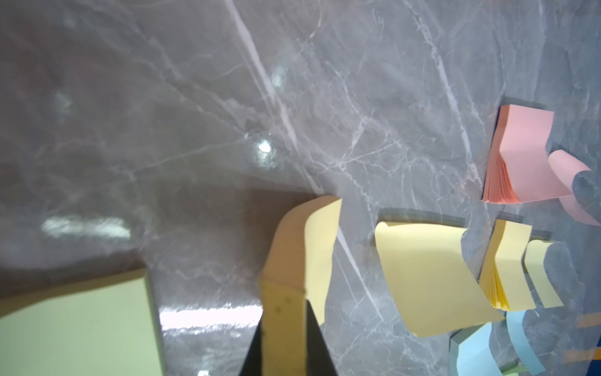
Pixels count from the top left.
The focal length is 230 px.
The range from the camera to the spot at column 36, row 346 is 3.5 in.
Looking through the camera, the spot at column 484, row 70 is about 7.2 in away.
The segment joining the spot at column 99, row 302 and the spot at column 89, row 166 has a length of 2.1 in.
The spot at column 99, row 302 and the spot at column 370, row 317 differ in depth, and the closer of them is the spot at column 99, row 302.
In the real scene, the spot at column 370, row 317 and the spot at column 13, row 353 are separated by 7.5 in, point to point.
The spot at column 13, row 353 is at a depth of 3.4 in.
